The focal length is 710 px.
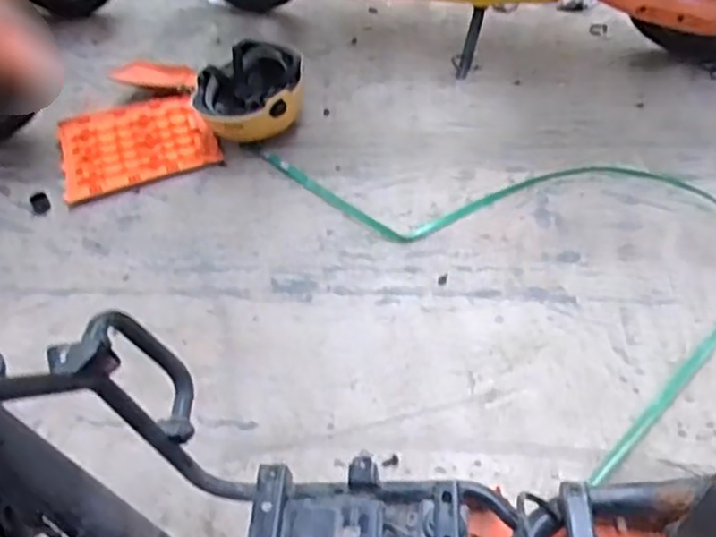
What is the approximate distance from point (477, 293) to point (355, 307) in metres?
0.215

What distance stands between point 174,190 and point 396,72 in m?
0.652

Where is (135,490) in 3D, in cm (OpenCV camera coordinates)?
(-30.9, 30.9, 98.9)

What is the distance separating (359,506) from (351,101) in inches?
45.08

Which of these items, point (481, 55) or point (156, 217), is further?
point (481, 55)

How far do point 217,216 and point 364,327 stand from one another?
400 millimetres

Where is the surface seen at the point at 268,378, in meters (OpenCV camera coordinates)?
(-0.145, 0.178, 1.154)

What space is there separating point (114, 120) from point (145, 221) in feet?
1.150

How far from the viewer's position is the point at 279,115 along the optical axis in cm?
148.1

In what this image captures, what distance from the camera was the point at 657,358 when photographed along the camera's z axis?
1.125m

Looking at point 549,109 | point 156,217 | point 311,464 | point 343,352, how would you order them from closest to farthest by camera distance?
point 311,464, point 343,352, point 156,217, point 549,109

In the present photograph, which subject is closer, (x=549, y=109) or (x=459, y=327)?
(x=459, y=327)

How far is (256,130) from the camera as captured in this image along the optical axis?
148.0 cm

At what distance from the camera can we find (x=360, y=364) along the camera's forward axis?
1155 mm

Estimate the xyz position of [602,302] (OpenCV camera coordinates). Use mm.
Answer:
(415, 58, 1204)

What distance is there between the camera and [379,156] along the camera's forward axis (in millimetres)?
1514

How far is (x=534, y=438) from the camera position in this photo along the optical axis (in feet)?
3.419

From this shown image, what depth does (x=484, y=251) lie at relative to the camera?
1306mm

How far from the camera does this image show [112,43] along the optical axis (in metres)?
1.872

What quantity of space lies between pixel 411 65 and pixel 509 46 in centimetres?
24.6

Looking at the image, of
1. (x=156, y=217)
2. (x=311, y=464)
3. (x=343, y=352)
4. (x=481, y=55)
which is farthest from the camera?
(x=481, y=55)

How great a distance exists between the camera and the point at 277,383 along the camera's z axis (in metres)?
1.143

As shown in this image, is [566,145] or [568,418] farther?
[566,145]
